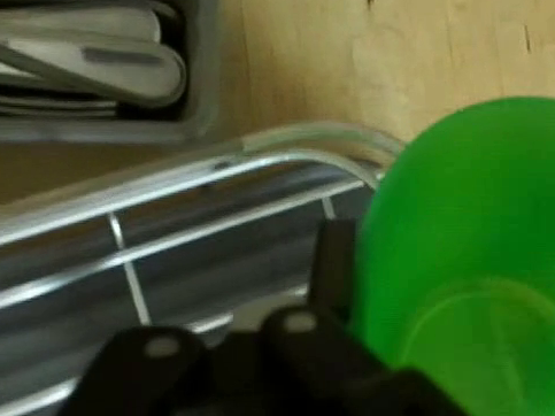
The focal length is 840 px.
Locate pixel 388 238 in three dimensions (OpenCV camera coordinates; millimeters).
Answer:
(21, 6, 156)

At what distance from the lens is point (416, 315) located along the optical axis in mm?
151

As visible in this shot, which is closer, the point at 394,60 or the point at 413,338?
the point at 413,338

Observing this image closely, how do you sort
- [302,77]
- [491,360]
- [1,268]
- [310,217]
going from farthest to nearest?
[302,77] > [310,217] > [1,268] > [491,360]

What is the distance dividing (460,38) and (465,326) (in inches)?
9.99

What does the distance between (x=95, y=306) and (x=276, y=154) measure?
8.4 cm

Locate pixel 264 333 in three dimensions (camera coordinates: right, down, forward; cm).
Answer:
(-0.2, 1.8, 12.0)

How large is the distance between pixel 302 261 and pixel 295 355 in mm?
203

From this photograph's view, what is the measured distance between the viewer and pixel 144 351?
113mm

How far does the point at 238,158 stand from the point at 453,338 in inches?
5.25

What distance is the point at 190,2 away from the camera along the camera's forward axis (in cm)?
31.9

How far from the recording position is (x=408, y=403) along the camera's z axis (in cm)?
9.5

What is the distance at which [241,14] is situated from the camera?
14.12 inches

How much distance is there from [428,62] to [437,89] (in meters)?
0.013

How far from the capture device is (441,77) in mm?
374

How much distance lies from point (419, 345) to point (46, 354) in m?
0.180

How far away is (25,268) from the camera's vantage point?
295mm

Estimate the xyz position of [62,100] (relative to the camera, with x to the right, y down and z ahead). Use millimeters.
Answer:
(-77, -39, 316)

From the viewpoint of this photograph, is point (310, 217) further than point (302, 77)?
No

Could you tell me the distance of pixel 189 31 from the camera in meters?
0.324

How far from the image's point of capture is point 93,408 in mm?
104

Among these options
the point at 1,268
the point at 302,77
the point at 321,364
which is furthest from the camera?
the point at 302,77

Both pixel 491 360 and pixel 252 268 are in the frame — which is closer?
pixel 491 360
